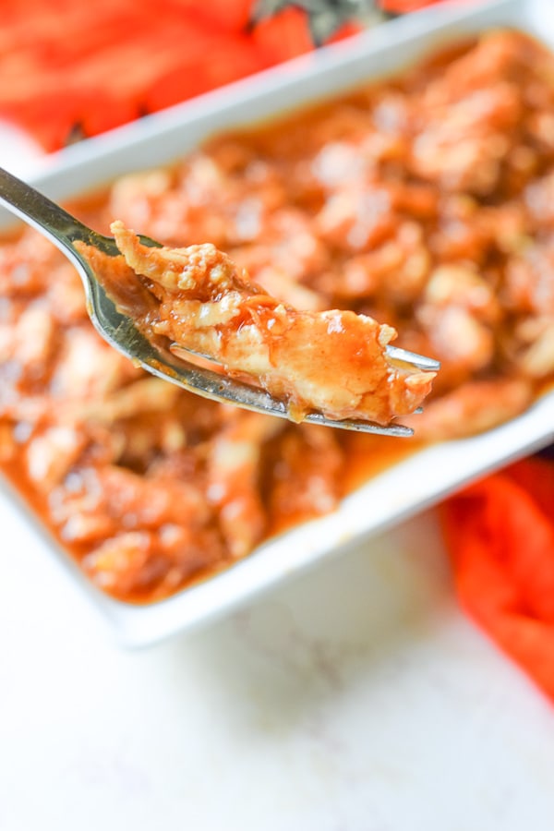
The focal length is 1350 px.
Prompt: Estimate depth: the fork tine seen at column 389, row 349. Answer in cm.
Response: about 23.3 cm

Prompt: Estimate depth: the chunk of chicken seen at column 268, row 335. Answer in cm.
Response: about 22.6 cm

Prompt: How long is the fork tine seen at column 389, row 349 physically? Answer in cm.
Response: about 4.6 cm

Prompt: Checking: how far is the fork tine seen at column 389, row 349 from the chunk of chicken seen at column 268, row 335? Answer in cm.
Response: about 2.2 cm

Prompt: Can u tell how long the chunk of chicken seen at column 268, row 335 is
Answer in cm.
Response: about 6.1 cm

